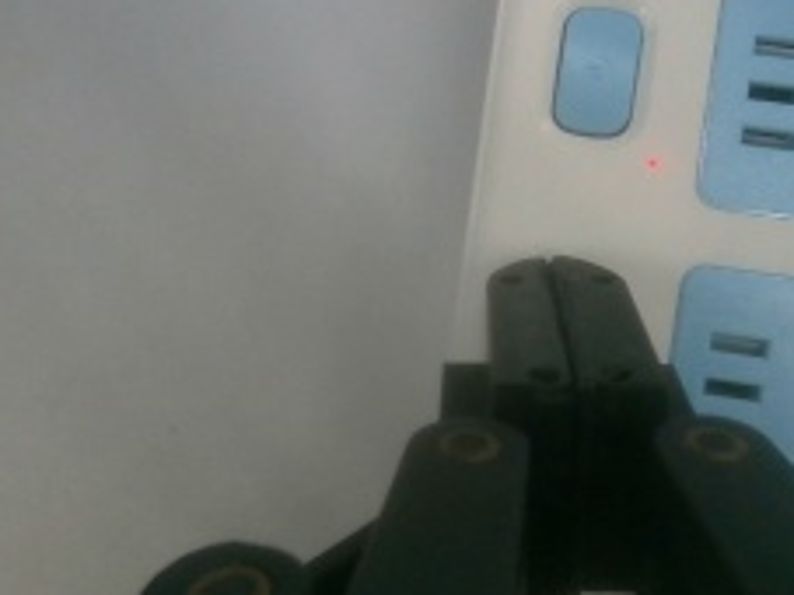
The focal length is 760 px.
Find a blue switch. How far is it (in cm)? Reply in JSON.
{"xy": [599, 71], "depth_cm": 11.0}
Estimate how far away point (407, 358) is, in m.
0.14
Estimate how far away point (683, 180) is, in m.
0.11
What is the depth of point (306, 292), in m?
0.14
